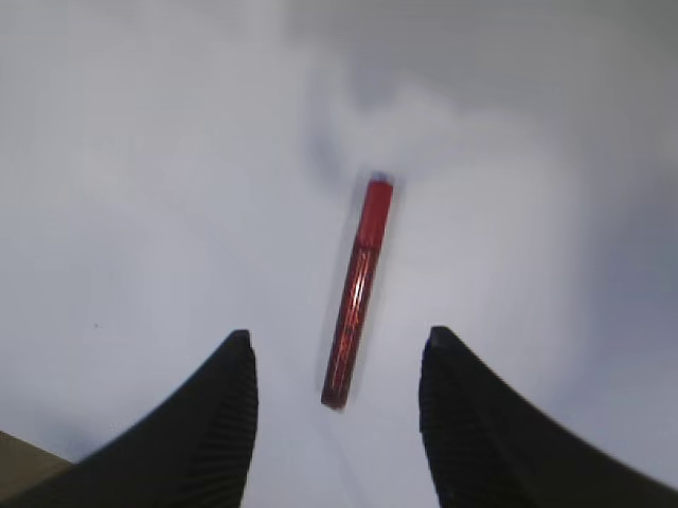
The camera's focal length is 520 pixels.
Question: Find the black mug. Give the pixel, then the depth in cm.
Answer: Not found.

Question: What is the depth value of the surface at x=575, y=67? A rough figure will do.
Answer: Approx. 23 centimeters.

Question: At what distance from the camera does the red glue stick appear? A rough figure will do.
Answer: Approx. 26 centimeters.

